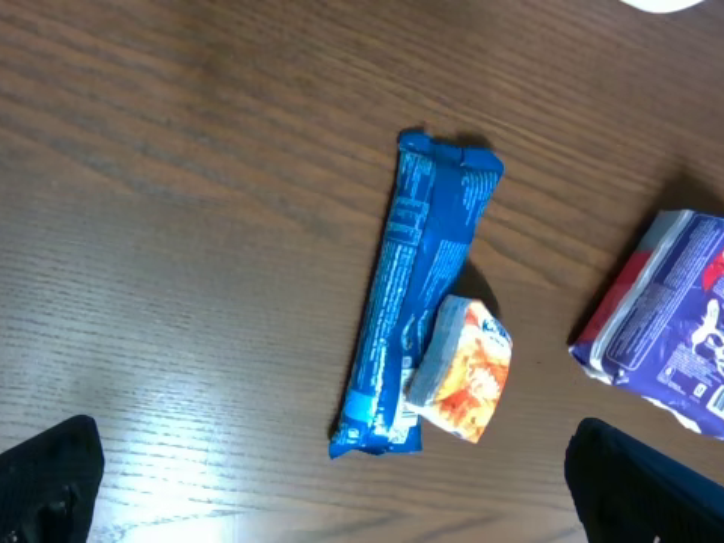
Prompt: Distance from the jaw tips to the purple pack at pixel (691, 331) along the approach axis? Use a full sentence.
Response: Only counting the approach direction, the purple pack at pixel (691, 331) is forward of the fingertip plane by 19.5 centimetres.

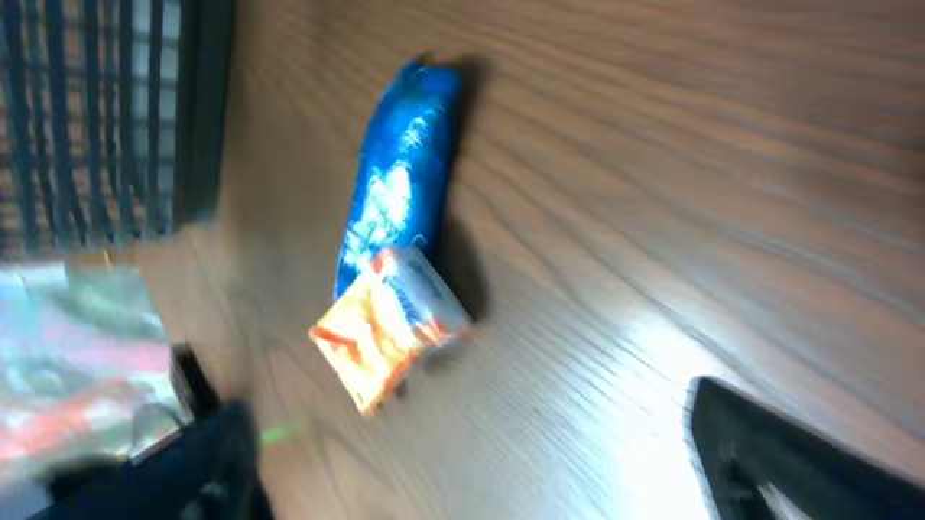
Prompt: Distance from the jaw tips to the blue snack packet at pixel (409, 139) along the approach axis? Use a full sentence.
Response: Only counting the approach direction, the blue snack packet at pixel (409, 139) is forward of the fingertip plane by 15.1 centimetres.

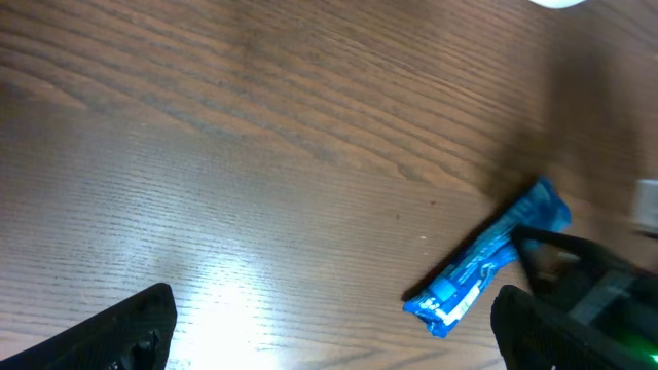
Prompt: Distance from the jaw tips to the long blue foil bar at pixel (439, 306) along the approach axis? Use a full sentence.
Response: Only counting the approach direction, the long blue foil bar at pixel (439, 306) is forward of the fingertip plane by 17.2 centimetres.

